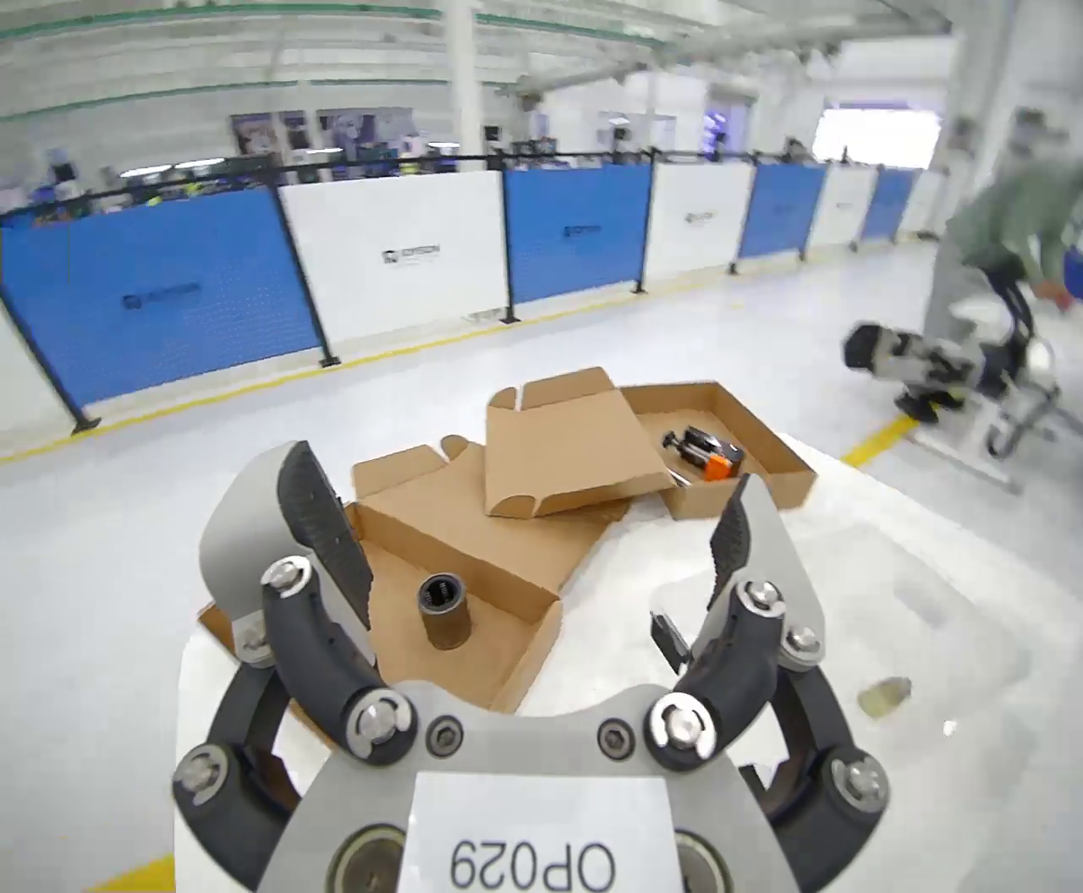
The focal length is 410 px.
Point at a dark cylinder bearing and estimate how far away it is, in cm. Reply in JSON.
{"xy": [442, 596], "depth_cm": 43.9}
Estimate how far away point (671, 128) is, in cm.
741.8
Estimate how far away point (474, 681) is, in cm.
41.2
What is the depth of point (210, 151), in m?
6.55
